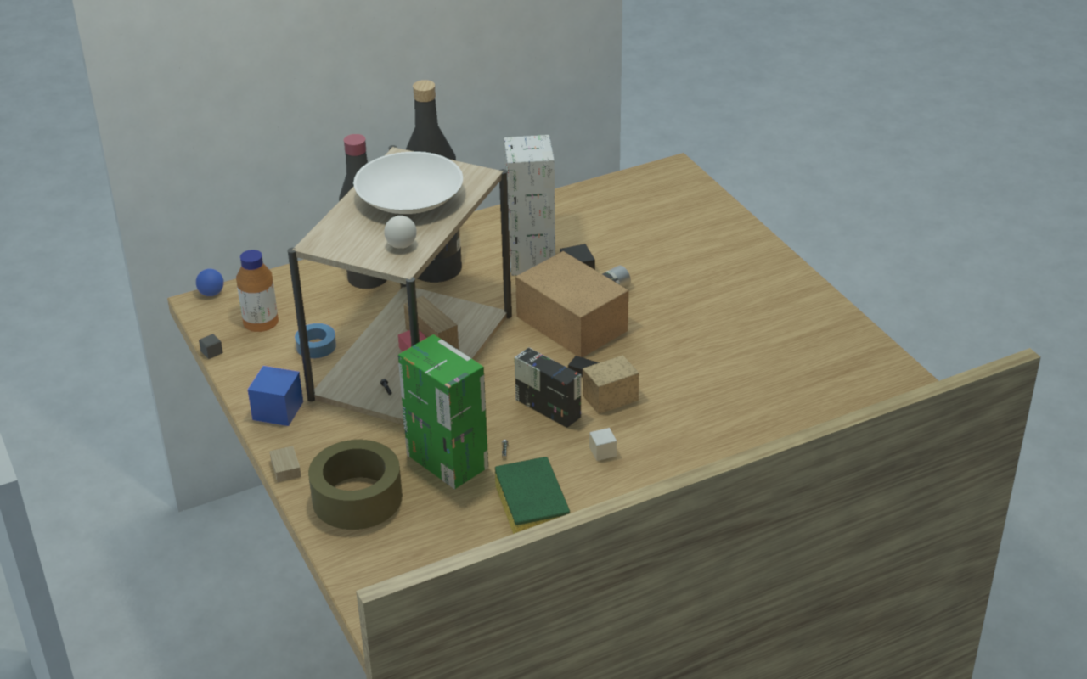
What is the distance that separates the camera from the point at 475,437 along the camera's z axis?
1.997 m

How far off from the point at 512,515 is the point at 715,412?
13.52 inches

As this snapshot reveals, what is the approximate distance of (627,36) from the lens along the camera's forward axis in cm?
430.5

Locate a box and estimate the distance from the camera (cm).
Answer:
[571, 304], 219.9 cm

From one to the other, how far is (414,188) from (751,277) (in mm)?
540

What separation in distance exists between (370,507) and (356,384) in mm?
265

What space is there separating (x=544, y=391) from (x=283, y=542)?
894mm

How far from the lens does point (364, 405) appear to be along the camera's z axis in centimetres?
213.2

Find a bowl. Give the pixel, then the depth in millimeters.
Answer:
(408, 182), 2128 millimeters

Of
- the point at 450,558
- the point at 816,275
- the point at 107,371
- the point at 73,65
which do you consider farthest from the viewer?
the point at 73,65

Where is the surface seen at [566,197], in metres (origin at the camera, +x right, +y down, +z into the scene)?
(0.036, -0.222, 2.543)

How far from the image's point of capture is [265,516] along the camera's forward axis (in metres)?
2.868

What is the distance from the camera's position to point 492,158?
2.768m

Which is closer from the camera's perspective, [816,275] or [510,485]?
[510,485]

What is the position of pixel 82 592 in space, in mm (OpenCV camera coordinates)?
(-770, 422, 2730)

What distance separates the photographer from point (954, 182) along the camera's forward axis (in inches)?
145.97

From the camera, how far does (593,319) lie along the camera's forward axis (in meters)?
2.197

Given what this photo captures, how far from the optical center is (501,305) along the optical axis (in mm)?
2318

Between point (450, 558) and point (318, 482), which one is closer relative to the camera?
point (450, 558)
